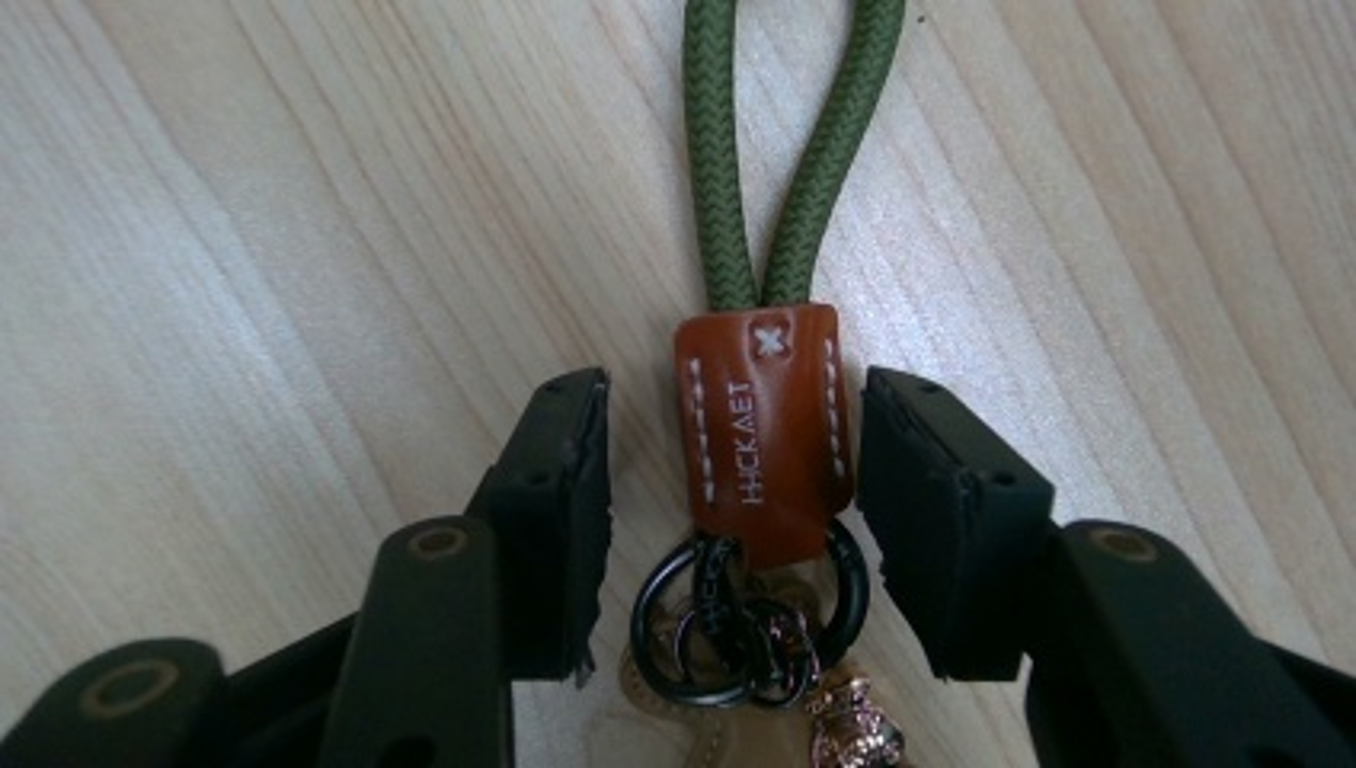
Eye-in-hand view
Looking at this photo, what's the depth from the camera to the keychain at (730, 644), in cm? About 10.5 cm.
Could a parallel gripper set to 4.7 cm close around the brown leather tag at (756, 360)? Yep.
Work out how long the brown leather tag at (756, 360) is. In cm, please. About 3.8 cm.
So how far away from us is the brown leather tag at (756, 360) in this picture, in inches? About 3.9 in.
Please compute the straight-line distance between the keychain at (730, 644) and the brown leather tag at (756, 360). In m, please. About 0.043 m.
